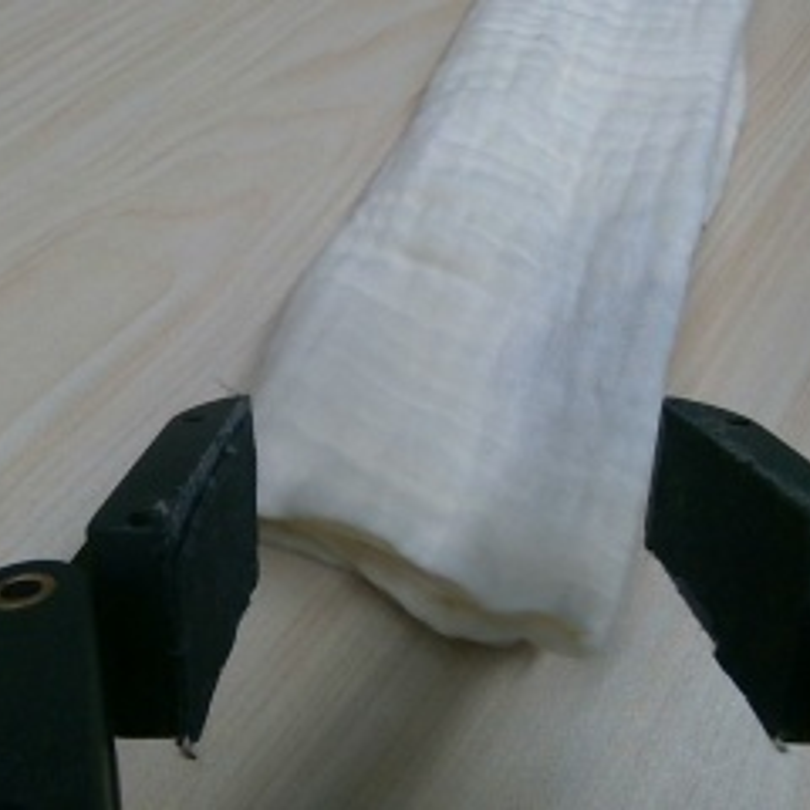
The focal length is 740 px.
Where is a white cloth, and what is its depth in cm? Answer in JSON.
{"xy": [457, 393], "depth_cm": 15.7}
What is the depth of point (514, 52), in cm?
21.0
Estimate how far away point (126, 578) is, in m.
0.07
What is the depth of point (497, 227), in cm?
17.9
